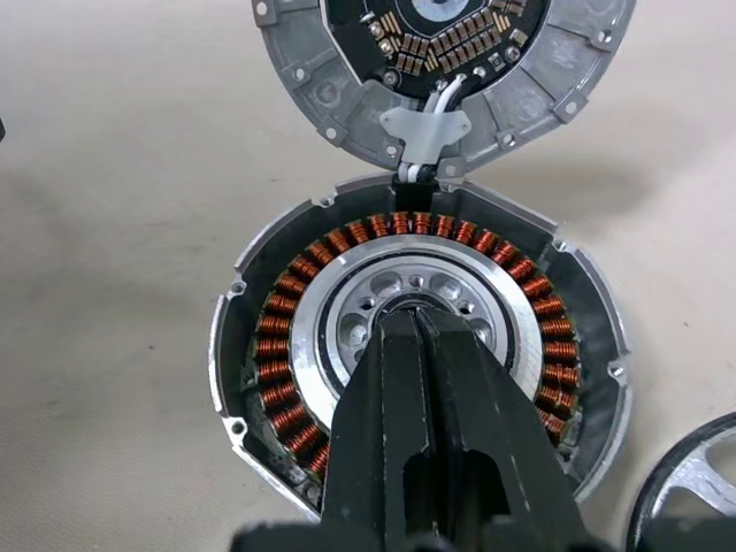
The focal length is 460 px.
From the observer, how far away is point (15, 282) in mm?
147

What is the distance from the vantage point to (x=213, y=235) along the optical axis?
15.5cm

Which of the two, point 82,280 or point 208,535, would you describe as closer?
point 208,535

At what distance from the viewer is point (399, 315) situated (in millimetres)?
97

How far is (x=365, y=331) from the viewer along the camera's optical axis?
0.109 metres

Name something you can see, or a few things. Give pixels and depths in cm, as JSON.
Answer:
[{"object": "motor housing", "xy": [288, 345], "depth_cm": 10.8}]

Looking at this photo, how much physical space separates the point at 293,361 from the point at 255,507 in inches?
1.60

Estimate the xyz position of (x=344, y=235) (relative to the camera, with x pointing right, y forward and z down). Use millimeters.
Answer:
(-6, 121, -12)

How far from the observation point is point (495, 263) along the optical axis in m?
0.112

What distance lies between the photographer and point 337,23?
0.109m

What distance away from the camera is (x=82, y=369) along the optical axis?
13.1cm

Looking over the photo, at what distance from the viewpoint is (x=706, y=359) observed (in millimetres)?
128

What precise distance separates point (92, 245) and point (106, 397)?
0.057m

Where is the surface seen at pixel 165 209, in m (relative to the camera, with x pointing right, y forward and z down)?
(-0.073, 0.161, -0.025)

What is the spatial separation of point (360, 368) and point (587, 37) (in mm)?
95

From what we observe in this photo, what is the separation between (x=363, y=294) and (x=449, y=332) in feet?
0.103

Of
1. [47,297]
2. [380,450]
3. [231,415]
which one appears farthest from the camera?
[47,297]
